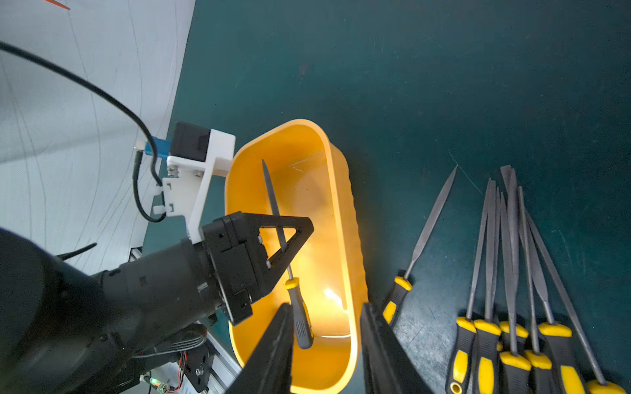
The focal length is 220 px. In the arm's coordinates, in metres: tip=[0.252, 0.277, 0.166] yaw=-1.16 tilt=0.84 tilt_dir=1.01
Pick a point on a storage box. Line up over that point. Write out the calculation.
Storage box: pixel (336, 204)
Spot straight below the gripper: (396, 278)
Error right in the picture ≈ -0.038 m
Error up in the picture ≈ 0.063 m
Picture right, in the arm's axes = (cos(yaw), sin(yaw)) = (cos(-1.16), sin(-1.16)) = (0.399, -0.917)
Picture up, in the arm's axes = (-sin(yaw), cos(yaw)) = (0.917, 0.399)
Move = error right * picture right + error up * picture up = -0.038 * (0.399, -0.917) + 0.063 * (0.917, 0.399) = (0.043, 0.060) m
Target = tip + move = (0.252, 0.277) + (0.043, 0.060) = (0.295, 0.337) m
Distance to move = sqrt(0.043^2 + 0.060^2) = 0.074 m
Lined up before moving (within 0.02 m)? 0.074 >= 0.02, so no
